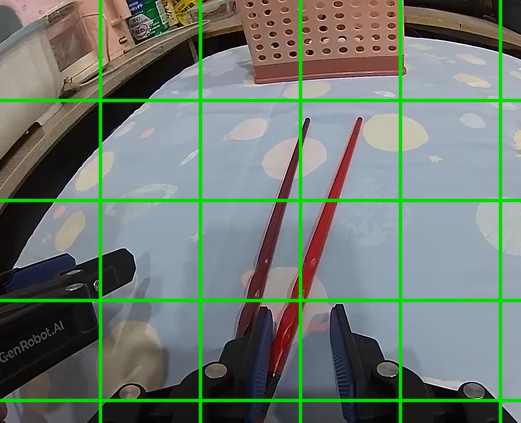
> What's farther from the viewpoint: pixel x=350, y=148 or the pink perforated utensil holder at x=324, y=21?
pink perforated utensil holder at x=324, y=21
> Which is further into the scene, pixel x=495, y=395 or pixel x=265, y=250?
pixel x=265, y=250
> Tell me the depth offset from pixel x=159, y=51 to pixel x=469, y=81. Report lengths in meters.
-0.229
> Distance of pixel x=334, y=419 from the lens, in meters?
0.090
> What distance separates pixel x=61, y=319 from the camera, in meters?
0.074
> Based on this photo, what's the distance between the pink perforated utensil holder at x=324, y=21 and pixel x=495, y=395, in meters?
0.343
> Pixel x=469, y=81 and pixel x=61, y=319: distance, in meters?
0.400
